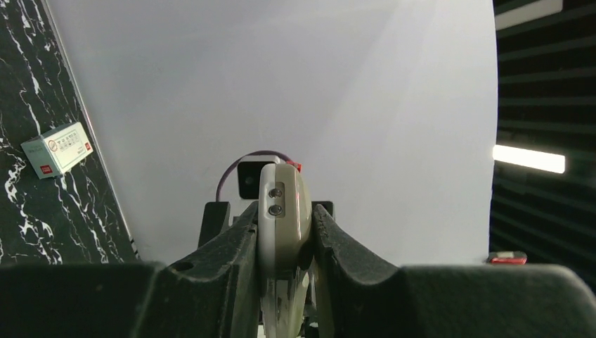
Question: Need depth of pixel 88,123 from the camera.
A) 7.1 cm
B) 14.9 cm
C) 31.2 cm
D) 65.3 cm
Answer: D)

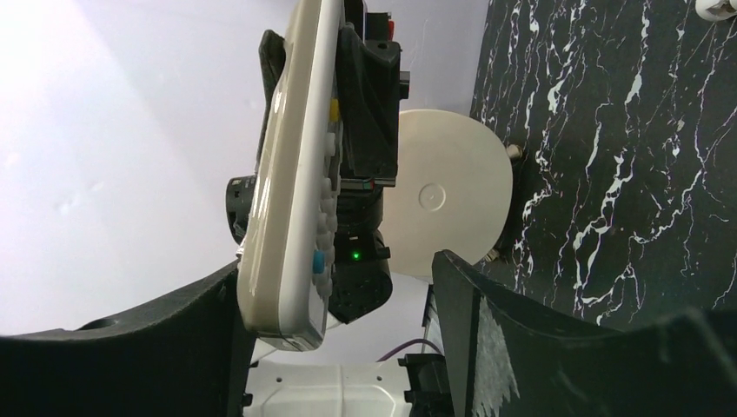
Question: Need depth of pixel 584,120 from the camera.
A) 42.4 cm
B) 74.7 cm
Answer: A)

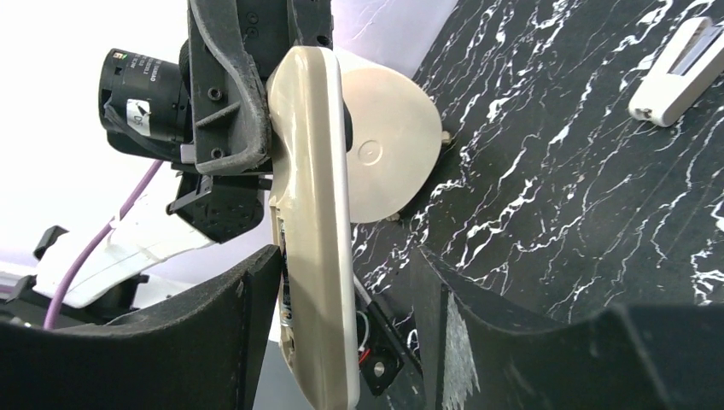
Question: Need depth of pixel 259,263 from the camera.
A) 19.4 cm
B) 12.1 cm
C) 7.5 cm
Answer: B)

